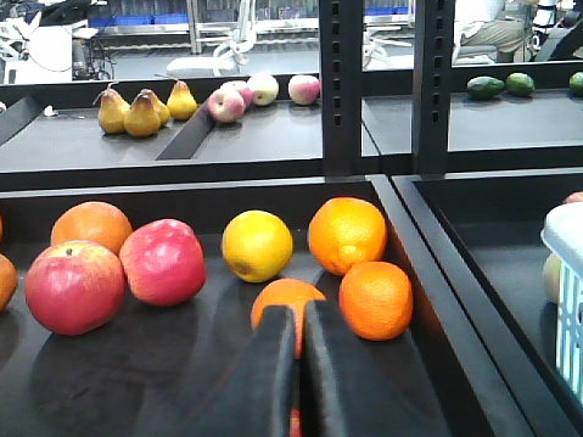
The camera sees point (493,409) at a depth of 0.409 meters.
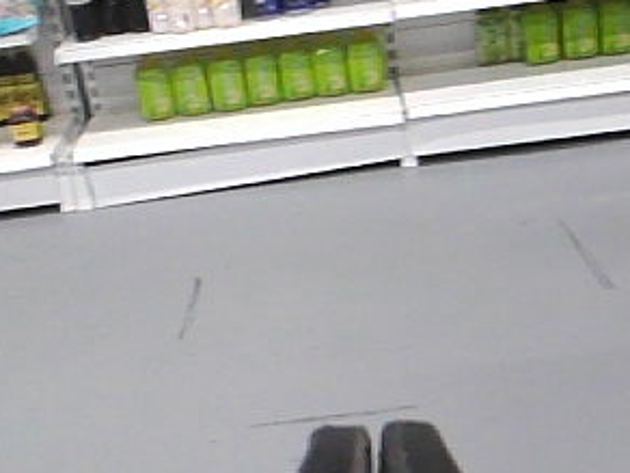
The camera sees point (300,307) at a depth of 2.207 meters.
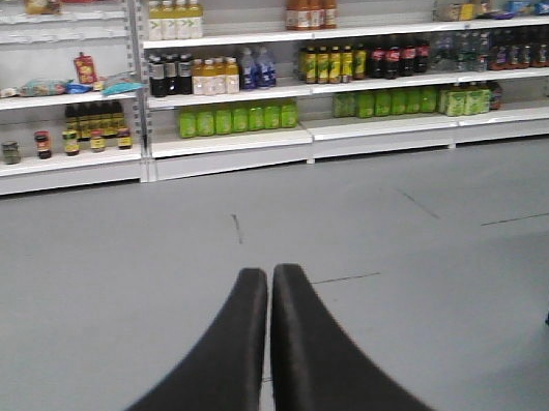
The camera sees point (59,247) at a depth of 2.082 meters.
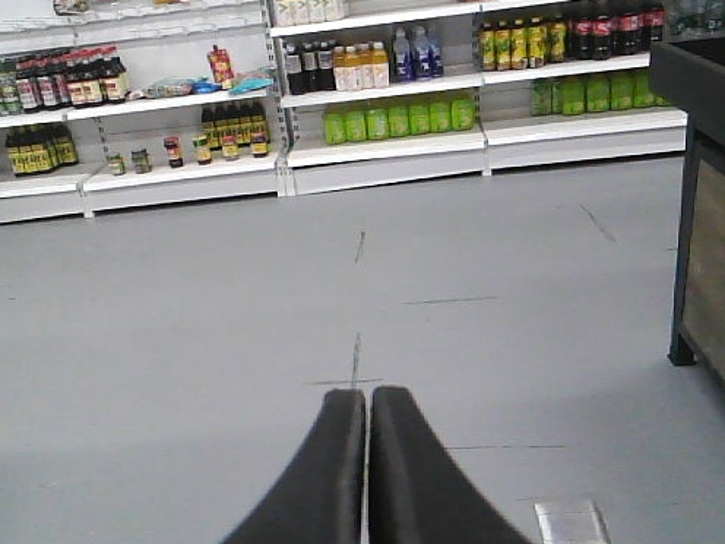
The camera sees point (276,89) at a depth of 3.320 meters.
